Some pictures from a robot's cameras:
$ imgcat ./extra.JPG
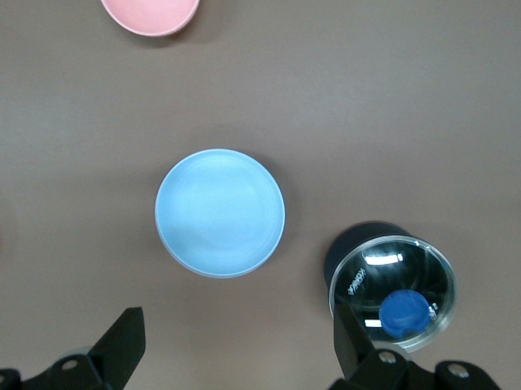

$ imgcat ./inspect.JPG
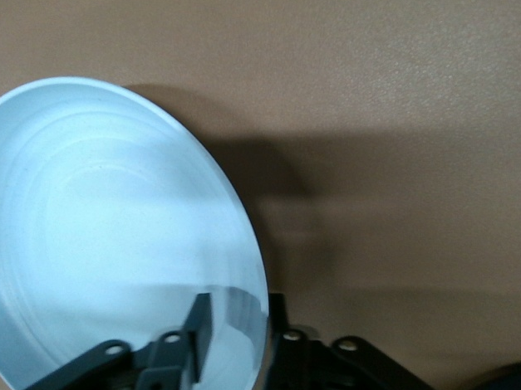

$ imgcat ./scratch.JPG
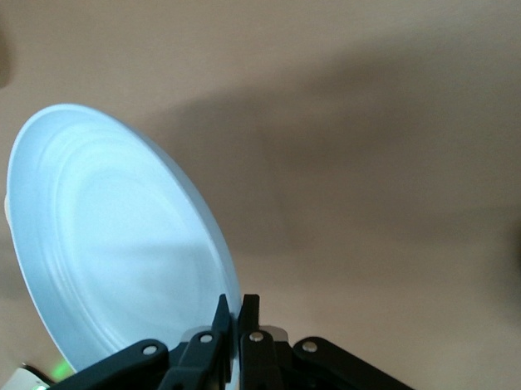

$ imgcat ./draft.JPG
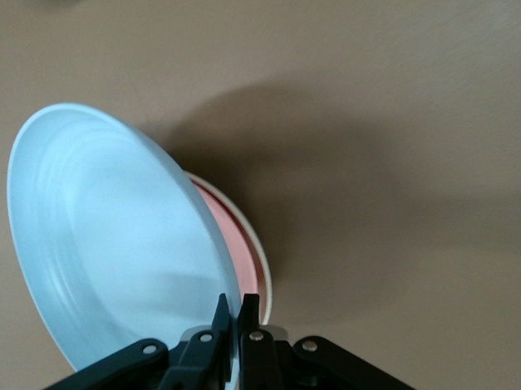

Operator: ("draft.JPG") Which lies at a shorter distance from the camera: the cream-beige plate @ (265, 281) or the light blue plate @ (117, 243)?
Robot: light blue plate
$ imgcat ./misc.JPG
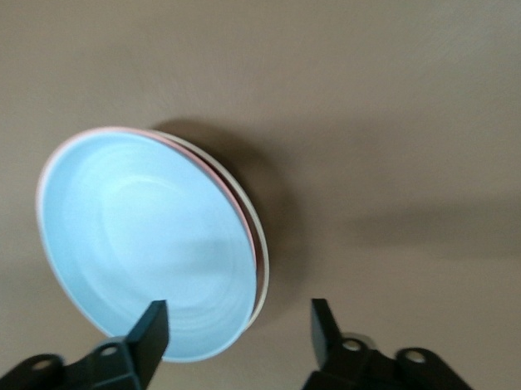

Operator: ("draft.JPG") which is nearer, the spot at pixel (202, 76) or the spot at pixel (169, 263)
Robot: spot at pixel (169, 263)
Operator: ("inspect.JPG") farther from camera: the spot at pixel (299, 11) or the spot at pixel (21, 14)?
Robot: spot at pixel (21, 14)
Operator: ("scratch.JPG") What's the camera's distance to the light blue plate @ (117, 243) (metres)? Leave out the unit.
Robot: 0.202
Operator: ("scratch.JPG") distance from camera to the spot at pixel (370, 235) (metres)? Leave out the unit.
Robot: 0.359
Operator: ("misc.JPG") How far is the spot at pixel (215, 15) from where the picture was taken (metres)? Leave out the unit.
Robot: 0.216
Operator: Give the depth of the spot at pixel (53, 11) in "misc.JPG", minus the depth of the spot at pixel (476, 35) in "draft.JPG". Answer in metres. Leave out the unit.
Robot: 0.079
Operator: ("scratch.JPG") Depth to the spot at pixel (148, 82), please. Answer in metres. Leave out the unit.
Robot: 0.382
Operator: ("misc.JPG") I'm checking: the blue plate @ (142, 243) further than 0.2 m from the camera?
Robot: yes
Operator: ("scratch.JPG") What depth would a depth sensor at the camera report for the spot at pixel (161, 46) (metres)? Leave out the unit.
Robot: 0.356
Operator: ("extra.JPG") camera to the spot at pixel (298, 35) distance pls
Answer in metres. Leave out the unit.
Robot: 0.457
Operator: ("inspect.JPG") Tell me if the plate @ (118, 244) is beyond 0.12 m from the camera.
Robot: yes
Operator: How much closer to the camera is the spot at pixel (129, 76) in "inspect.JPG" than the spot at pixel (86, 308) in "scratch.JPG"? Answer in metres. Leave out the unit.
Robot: 0.060
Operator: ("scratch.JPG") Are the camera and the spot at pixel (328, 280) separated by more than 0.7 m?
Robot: no
